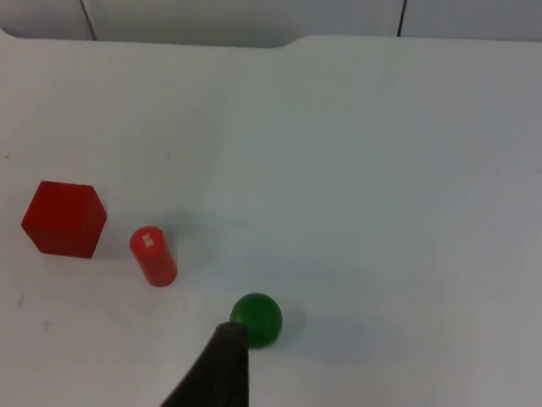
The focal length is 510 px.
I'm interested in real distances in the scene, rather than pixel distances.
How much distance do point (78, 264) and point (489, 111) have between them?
462mm

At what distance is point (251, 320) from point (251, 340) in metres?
0.018

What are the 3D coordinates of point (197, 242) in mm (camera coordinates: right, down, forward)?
(-69, 24, 492)

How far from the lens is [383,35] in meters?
0.658

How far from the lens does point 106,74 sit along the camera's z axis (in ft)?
2.055

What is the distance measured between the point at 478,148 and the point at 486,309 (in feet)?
0.608

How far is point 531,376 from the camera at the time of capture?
416mm

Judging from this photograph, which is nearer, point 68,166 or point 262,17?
point 68,166

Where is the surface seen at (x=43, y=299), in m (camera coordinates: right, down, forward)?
(-0.201, 0.073, 0.463)

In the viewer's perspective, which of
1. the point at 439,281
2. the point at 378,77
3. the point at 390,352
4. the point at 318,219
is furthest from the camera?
the point at 378,77

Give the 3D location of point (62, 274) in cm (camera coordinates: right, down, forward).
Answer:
(-19.0, 5.2, 47.7)

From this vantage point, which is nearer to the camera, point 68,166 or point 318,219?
point 318,219

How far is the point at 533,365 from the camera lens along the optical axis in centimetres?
42.1

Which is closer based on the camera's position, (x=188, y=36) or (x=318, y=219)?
(x=318, y=219)

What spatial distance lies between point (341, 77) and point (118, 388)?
1.370 feet

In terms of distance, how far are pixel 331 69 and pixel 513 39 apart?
239 millimetres

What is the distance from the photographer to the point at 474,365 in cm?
42.2

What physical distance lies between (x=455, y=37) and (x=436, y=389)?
1.473 feet

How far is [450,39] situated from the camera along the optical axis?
0.651m

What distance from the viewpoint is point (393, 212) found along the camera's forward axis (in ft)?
1.662

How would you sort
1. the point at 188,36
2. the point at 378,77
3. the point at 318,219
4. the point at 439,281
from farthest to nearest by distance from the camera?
the point at 188,36
the point at 378,77
the point at 318,219
the point at 439,281

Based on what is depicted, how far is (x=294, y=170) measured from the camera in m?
0.539

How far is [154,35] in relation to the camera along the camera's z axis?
2.257 feet
